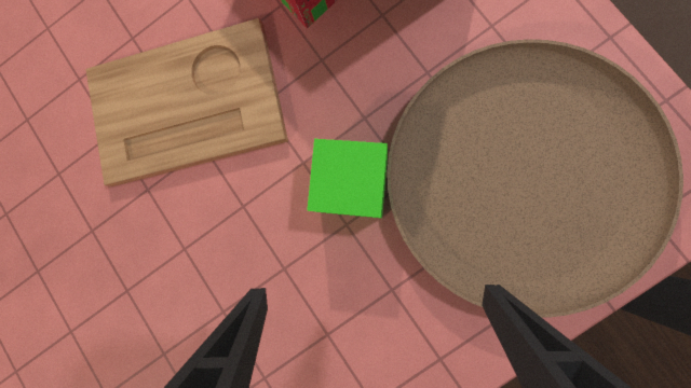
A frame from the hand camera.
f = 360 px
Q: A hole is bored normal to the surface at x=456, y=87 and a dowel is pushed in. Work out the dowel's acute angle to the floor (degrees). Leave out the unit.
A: 65
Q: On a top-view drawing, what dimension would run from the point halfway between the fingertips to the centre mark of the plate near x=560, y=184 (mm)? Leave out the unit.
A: 102
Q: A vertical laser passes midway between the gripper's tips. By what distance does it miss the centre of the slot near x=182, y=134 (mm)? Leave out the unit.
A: 168
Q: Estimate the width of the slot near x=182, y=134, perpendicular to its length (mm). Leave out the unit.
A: 17
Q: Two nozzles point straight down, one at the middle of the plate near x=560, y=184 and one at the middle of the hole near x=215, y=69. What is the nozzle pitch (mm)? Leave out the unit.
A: 225
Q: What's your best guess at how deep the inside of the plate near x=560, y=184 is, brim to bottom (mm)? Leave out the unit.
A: 16
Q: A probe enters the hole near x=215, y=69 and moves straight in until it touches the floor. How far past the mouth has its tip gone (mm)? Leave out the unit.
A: 4
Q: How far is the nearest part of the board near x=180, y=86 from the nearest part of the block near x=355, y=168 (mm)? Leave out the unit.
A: 29
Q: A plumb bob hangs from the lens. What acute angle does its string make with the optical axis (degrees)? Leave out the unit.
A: 8
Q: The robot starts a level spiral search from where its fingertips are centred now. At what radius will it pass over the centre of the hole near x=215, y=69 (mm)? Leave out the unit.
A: 179
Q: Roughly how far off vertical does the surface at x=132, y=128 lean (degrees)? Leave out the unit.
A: 90
